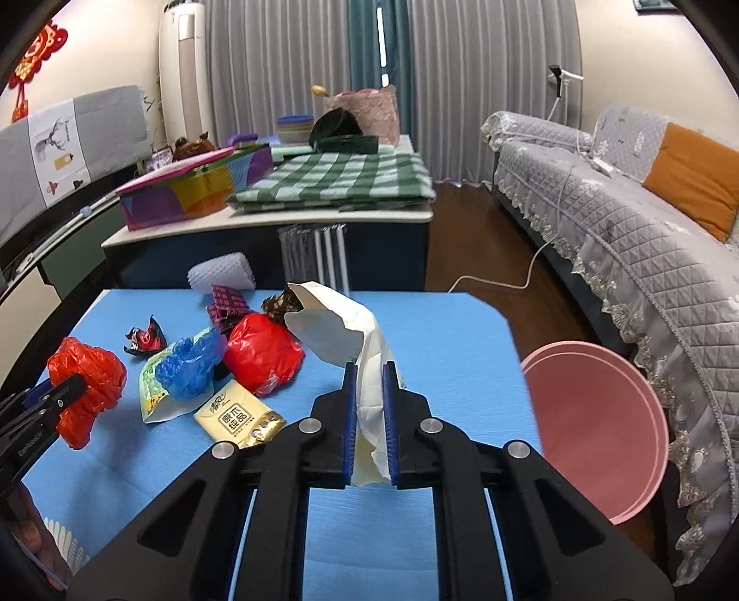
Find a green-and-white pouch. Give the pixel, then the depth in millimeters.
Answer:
(153, 393), 220 millimeters

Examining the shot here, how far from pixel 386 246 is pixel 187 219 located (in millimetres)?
304

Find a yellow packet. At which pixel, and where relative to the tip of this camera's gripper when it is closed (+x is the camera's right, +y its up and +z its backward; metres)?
[238,418], offset (-0.102, -0.052, -0.061)

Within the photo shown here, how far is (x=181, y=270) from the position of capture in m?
0.365

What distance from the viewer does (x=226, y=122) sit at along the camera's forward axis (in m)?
1.740

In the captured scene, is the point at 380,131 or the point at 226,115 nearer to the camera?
the point at 380,131

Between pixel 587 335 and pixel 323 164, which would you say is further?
pixel 587 335

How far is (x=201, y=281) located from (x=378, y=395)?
0.313 meters

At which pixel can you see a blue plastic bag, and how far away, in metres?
[190, 365], 0.187 metres

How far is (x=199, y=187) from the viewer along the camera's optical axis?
328 millimetres

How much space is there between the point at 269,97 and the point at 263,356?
222.1cm

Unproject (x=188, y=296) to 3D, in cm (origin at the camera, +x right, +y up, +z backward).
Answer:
(-27.3, 1.0, -36.8)

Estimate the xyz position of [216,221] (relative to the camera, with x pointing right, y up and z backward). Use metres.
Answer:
(-0.203, 0.109, -0.328)

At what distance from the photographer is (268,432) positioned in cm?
18.3

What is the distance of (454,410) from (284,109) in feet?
7.376

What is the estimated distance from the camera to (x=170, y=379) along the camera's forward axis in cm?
18.6

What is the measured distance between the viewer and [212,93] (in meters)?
1.517

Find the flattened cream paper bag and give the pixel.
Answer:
(356, 351)

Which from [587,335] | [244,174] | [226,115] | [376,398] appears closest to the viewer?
[376,398]

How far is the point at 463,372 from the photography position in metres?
0.252

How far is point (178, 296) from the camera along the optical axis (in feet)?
1.211

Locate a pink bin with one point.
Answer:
[600,430]

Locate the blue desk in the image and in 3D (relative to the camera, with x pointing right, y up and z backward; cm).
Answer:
(443, 342), at (7.6, -4.0, -28.3)
